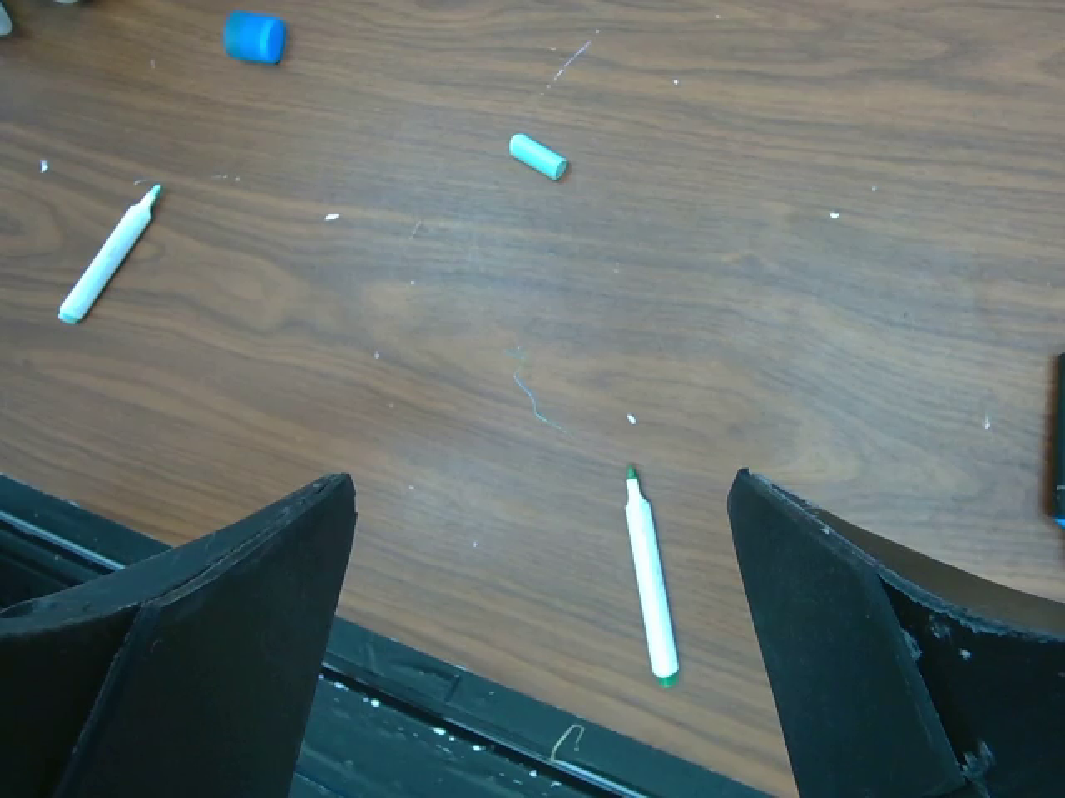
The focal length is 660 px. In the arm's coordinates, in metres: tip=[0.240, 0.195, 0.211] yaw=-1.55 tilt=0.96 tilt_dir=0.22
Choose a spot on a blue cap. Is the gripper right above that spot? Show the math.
Blue cap: pixel (253, 37)
Going straight down, the gripper lands at: (647, 465)
Gap right in the image ≈ -0.225 m
Gap up in the image ≈ 0.250 m
Image right, in the arm's axes = (cos(yaw), sin(yaw)) = (cos(-1.55), sin(-1.55)) = (0.021, -1.000)
Image up, in the arm's axes = (-sin(yaw), cos(yaw)) = (1.000, 0.021)
Move = gap right × image right + gap up × image up = -0.225 × (0.021, -1.000) + 0.250 × (1.000, 0.021) = (0.245, 0.230) m
New position = tip + move = (0.240, 0.195) + (0.245, 0.230) = (0.485, 0.425) m
Length of the move = √(0.245² + 0.230²) = 0.336 m
Lined up (within 0.02 m)? 0.336 ≥ 0.02, so no
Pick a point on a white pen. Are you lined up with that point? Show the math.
White pen: pixel (120, 241)
Going straight down, the gripper lands at: (647, 465)
Gap right in the image ≈ -0.334 m
Gap up in the image ≈ 0.140 m
Image right, in the arm's axes = (cos(yaw), sin(yaw)) = (cos(-1.55), sin(-1.55)) = (0.021, -1.000)
Image up, in the arm's axes = (-sin(yaw), cos(yaw)) = (1.000, 0.021)
Move = gap right × image right + gap up × image up = -0.334 × (0.021, -1.000) + 0.140 × (1.000, 0.021) = (0.133, 0.337) m
New position = tip + move = (0.240, 0.195) + (0.133, 0.337) = (0.373, 0.532) m
Length of the move = √(0.133² + 0.337²) = 0.362 m
Lined up (within 0.02 m)? 0.362 ≥ 0.02, so no
